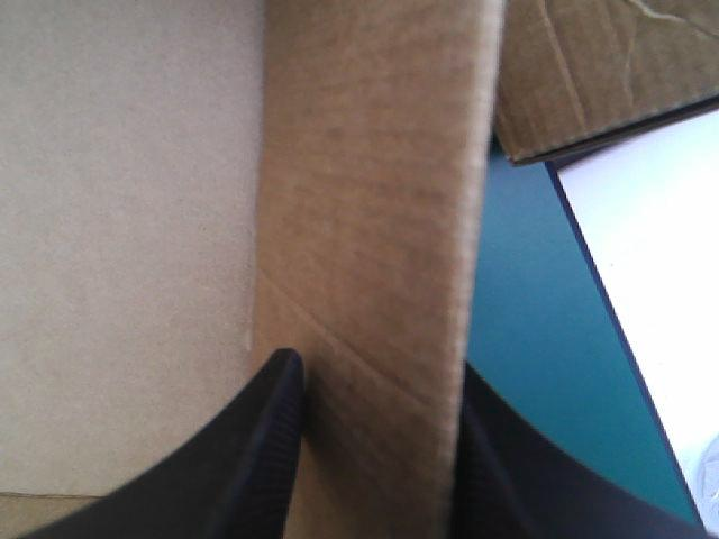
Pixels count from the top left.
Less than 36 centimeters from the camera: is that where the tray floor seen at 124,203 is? Yes
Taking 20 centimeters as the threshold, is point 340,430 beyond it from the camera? No
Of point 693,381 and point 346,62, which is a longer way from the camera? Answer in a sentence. The farther one is point 693,381.
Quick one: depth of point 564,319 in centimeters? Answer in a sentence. I'd estimate 20.4 centimeters.
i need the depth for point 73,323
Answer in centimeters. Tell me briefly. Approximately 17.8 centimeters.
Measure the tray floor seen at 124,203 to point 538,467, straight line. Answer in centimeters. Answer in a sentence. I'd say 14.5 centimeters.
